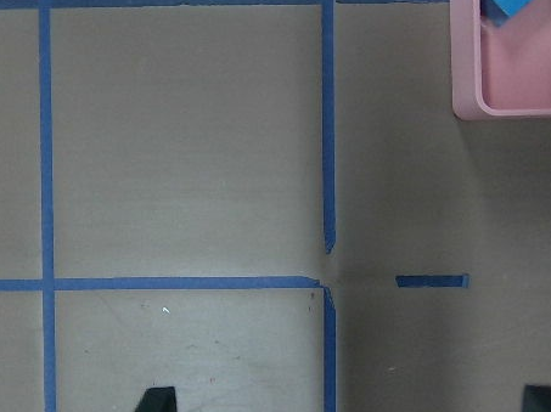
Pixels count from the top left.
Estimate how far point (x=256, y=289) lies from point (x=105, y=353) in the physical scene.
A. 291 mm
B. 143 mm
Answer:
B. 143 mm
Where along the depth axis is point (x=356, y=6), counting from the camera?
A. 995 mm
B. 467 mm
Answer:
B. 467 mm
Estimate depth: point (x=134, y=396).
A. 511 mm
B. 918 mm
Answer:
A. 511 mm
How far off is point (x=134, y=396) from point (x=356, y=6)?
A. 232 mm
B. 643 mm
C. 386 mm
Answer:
C. 386 mm
